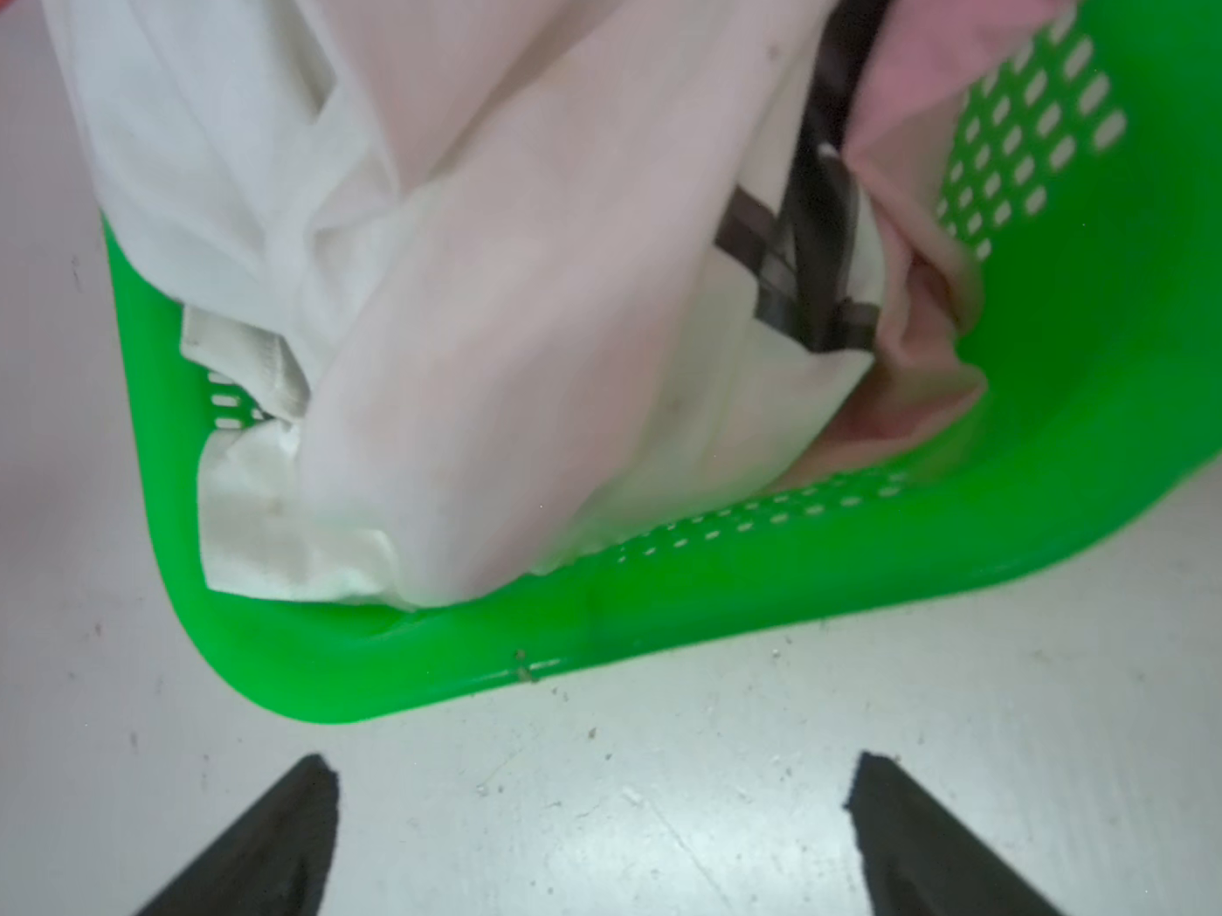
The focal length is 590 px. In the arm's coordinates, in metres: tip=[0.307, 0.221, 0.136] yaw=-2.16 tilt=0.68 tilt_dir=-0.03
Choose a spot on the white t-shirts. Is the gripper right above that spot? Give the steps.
White t-shirts: at (510, 293)
Spot straight below the gripper: (717, 637)
Offset right in the image: about -0.008 m
Offset up in the image: about 0.075 m
Image right, in the arm's axes = (cos(yaw), sin(yaw)) = (cos(-2.16), sin(-2.16)) = (-0.556, -0.831)
Image up, in the arm's axes = (-sin(yaw), cos(yaw)) = (0.831, -0.556)
Move = offset right * image right + offset up * image up = -0.008 * (-0.556, -0.831) + 0.075 * (0.831, -0.556) = (0.067, -0.035) m
New position = tip + move = (0.307, 0.221) + (0.067, -0.035) = (0.374, 0.186) m
Distance to move = sqrt(0.067^2 + (-0.035)^2) = 0.076 m
Lined up (within 0.02 m)? 0.076 >= 0.02, so no
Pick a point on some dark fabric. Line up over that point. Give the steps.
Dark fabric: at (828, 230)
Spot straight below the gripper: (717, 637)
Offset right in the image: about 0.041 m
Offset up in the image: about 0.103 m
Image right, in the arm's axes = (cos(yaw), sin(yaw)) = (cos(-2.16), sin(-2.16)) = (-0.556, -0.831)
Image up, in the arm's axes = (-sin(yaw), cos(yaw)) = (0.831, -0.556)
Move = offset right * image right + offset up * image up = 0.041 * (-0.556, -0.831) + 0.103 * (0.831, -0.556) = (0.063, -0.091) m
New position = tip + move = (0.307, 0.221) + (0.063, -0.091) = (0.370, 0.130) m
Distance to move = sqrt(0.063^2 + (-0.091)^2) = 0.111 m
Lined up before the move (within 0.02 m)? 0.111 >= 0.02, so no
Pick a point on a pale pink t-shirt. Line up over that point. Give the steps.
Pale pink t-shirt: at (927, 65)
Spot straight below the gripper: (717, 637)
Offset right in the image: about 0.061 m
Offset up in the image: about 0.127 m
Image right, in the arm's axes = (cos(yaw), sin(yaw)) = (cos(-2.16), sin(-2.16)) = (-0.556, -0.831)
Image up, in the arm's axes = (-sin(yaw), cos(yaw)) = (0.831, -0.556)
Move = offset right * image right + offset up * image up = 0.061 * (-0.556, -0.831) + 0.127 * (0.831, -0.556) = (0.072, -0.121) m
New position = tip + move = (0.307, 0.221) + (0.072, -0.121) = (0.379, 0.100) m
Distance to move = sqrt(0.072^2 + (-0.121)^2) = 0.141 m
Lined up before the move (within 0.02 m)? 0.141 >= 0.02, so no
